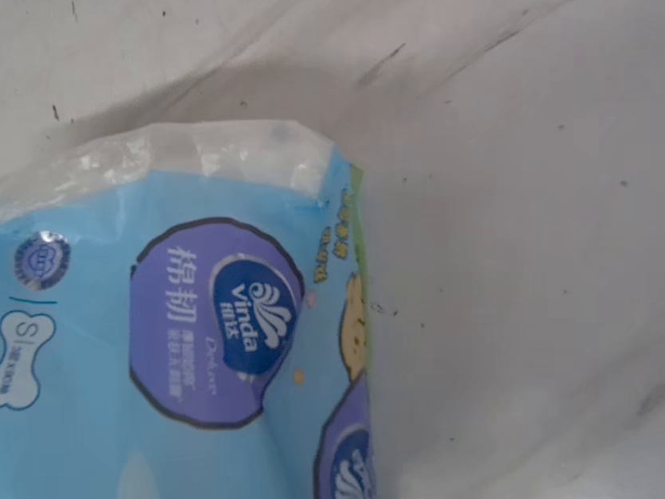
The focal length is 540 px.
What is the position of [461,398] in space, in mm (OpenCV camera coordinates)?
(34, 37, 146)

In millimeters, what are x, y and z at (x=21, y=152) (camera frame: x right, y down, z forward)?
(-101, -29, 168)

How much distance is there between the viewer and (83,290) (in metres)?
0.134

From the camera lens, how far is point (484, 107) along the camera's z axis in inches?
5.64

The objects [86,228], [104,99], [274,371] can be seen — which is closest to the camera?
[274,371]

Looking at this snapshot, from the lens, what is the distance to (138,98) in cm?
16.0

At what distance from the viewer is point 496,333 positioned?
0.144 meters

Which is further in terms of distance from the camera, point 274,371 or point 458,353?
point 458,353

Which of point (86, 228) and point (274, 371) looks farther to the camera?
point (86, 228)

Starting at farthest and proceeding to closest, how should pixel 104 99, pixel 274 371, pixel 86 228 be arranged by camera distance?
1. pixel 104 99
2. pixel 86 228
3. pixel 274 371

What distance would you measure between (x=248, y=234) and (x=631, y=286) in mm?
96

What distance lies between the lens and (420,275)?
0.147 meters

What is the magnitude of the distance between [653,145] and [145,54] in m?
0.142

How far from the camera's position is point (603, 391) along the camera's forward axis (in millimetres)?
139

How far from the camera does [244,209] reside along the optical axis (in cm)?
13.6

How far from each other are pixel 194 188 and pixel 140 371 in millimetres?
46

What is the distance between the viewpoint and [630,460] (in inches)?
5.45

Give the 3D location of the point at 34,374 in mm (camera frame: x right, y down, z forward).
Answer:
(-73, 28, 127)

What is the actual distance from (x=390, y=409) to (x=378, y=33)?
0.316 ft

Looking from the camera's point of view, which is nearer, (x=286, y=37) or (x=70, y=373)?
(x=70, y=373)

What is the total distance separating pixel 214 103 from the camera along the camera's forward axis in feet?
0.511

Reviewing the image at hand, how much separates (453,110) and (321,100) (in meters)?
0.036
